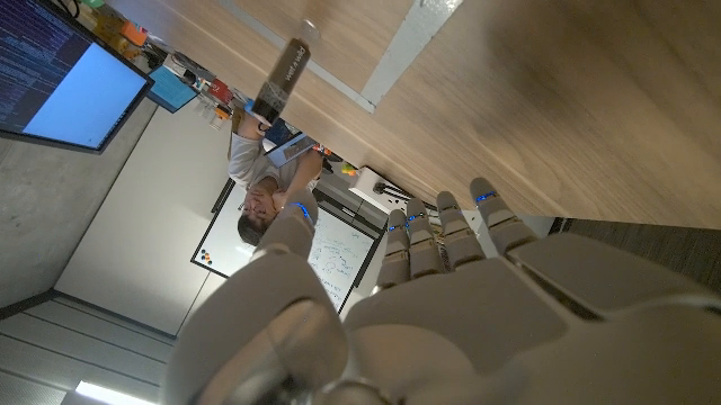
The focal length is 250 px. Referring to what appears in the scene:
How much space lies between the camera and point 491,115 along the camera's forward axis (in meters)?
0.173

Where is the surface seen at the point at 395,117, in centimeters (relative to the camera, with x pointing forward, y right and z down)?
(24.6, 3.4, -8.8)

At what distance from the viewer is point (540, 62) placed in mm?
123

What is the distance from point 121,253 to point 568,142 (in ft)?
8.693

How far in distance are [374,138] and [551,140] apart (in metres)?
0.201

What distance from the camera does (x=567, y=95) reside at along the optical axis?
0.429ft

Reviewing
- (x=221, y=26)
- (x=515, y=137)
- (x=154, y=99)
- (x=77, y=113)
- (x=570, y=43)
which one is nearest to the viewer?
(x=570, y=43)

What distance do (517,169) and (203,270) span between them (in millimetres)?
2369

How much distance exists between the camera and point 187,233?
200.3 centimetres

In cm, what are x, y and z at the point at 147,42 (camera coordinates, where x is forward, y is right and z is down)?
(103.3, -88.8, -65.9)

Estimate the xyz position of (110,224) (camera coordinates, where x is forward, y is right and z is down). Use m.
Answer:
(1.878, -1.886, 0.065)

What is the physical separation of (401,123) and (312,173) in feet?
3.178

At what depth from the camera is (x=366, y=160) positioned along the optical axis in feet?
1.427

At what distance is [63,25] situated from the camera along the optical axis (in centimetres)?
68.0

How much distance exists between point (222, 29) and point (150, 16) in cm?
18.3

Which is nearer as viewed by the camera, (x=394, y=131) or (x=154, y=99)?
(x=394, y=131)

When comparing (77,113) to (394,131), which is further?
(77,113)

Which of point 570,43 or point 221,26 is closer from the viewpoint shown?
point 570,43

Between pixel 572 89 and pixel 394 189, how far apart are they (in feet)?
1.056

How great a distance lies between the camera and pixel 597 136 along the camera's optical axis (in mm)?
144

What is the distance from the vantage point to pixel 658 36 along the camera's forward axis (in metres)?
0.092

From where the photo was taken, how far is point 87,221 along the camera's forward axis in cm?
181.3

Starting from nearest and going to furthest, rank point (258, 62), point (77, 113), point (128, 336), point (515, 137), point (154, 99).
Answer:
point (515, 137) → point (258, 62) → point (77, 113) → point (154, 99) → point (128, 336)
